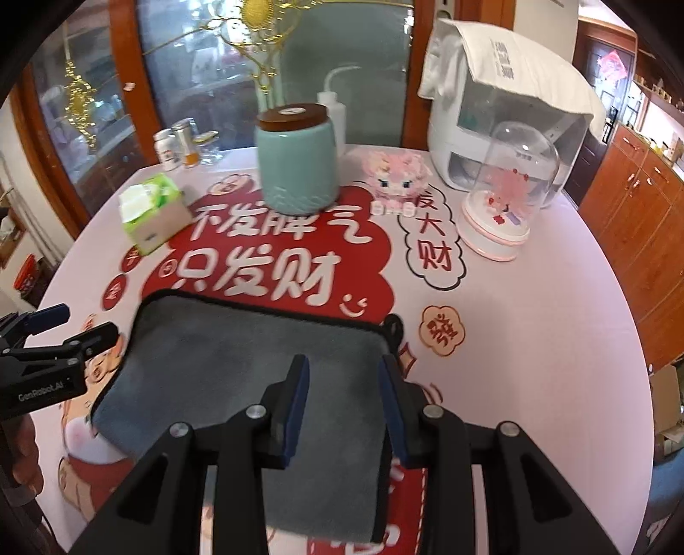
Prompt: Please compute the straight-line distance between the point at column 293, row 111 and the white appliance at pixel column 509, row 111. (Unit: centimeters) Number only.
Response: 31.1

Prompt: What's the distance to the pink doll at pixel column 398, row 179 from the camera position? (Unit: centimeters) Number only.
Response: 30.5

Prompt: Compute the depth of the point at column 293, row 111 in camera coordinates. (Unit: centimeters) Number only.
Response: 26.2

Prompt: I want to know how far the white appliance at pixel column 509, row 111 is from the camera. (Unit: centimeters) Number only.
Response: 25.7

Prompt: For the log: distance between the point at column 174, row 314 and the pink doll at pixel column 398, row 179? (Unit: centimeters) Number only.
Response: 31.1

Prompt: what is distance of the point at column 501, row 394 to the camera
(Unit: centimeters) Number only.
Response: 20.8

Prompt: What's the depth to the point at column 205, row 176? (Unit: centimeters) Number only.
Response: 43.8

